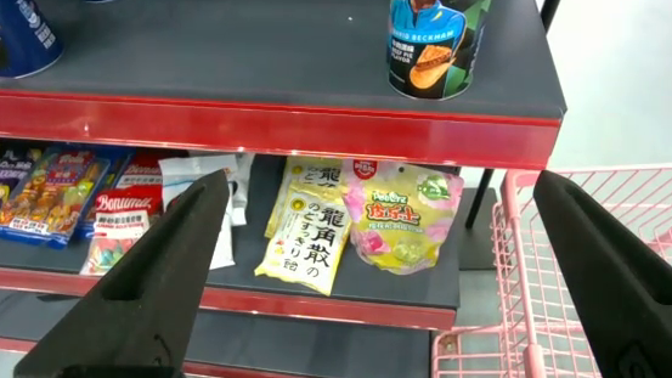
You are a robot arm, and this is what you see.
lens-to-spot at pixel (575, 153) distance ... 1528 mm
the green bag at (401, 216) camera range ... 565 mm
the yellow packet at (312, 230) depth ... 679 mm
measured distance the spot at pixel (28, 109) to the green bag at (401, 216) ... 427 mm
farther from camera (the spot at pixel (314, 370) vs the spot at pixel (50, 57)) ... the spot at pixel (314, 370)
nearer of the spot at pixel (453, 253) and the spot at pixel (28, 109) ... the spot at pixel (28, 109)
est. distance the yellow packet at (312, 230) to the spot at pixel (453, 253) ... 242 mm
